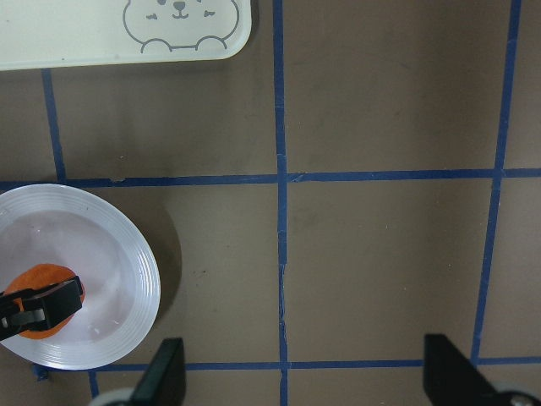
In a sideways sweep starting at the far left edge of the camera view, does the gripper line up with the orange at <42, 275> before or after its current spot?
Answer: before
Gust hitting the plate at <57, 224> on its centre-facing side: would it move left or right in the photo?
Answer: left
